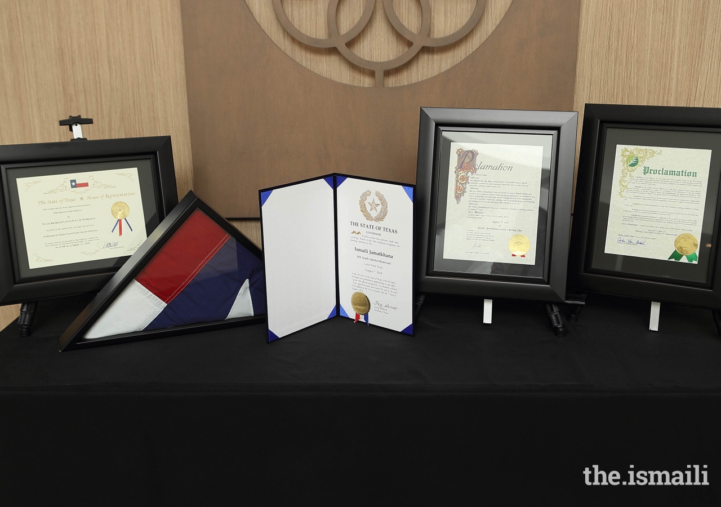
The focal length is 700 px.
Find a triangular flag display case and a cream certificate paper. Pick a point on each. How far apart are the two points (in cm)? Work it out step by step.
Triangular flag display case: at (177, 283), depth: about 133.5 cm
Cream certificate paper: at (376, 250), depth: about 134.9 cm
Gap across the image: about 38.3 cm
Depth gap = 134.9 - 133.5 = 1.4 cm
Straight-line distance = sqrt(gap across the image^2 + depth gap^2) = sqrt(38.3^2 + 1.4^2) = 38.3 cm
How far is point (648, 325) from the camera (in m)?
1.36
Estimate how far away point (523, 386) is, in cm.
117.3
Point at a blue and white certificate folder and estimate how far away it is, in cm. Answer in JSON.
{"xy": [338, 252], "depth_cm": 140.1}
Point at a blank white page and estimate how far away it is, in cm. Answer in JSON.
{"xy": [298, 256], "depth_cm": 134.1}
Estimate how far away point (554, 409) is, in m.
1.16
